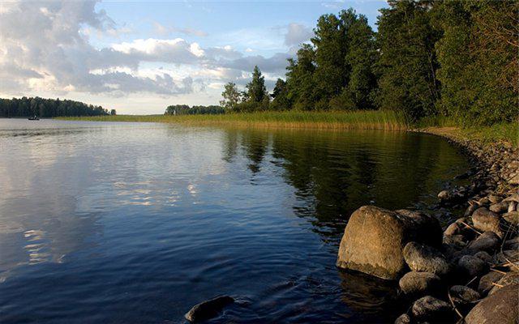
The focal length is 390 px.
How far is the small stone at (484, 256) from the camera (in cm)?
770.9
